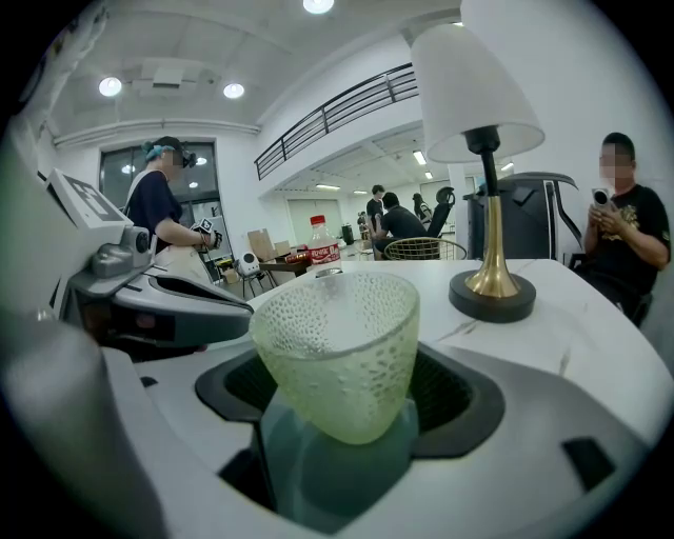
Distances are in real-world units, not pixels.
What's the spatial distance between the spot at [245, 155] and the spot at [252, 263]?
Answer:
Approx. 173.4 inches.
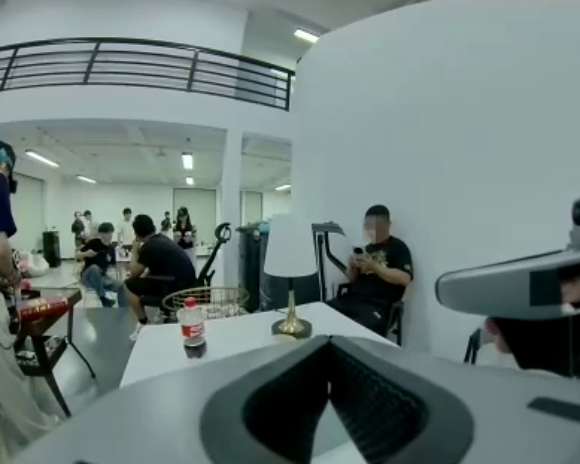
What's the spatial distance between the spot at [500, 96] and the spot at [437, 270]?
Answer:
Approx. 44.7 inches.
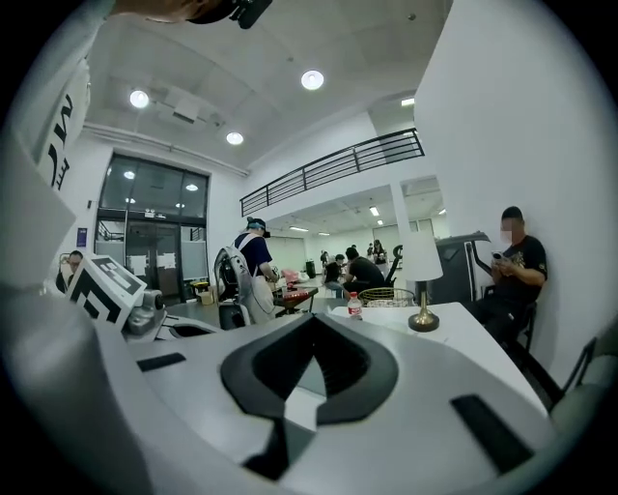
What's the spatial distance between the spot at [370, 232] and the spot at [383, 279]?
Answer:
Approx. 198.4 inches.
